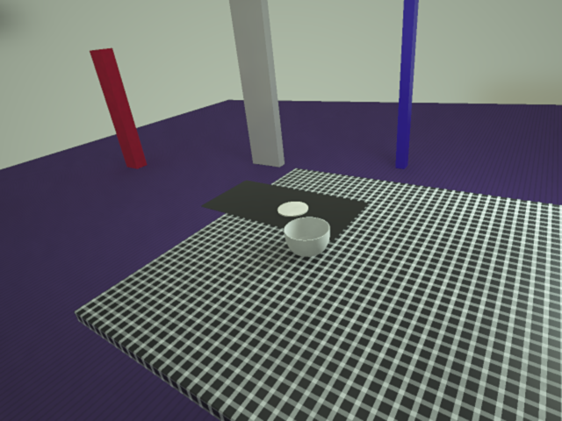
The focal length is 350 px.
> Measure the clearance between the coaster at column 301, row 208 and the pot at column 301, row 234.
118 millimeters
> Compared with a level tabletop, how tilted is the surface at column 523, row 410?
0°
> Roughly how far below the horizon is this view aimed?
27°
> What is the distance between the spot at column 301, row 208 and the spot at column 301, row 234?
165 millimeters
